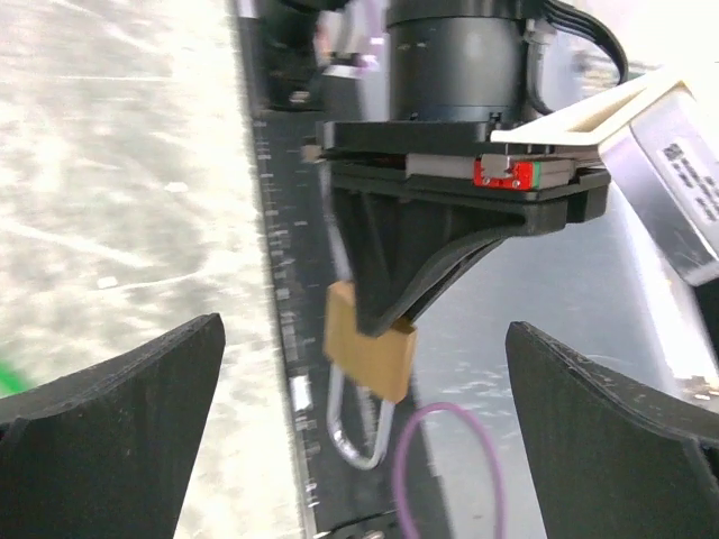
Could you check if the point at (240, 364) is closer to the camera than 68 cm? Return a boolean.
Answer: True
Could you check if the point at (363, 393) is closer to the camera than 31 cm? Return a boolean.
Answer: False
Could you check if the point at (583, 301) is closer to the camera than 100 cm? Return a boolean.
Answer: True
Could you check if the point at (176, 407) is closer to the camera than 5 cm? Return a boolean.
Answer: False
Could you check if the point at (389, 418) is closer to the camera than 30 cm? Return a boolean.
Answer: False
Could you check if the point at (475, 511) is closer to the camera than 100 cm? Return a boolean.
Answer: True
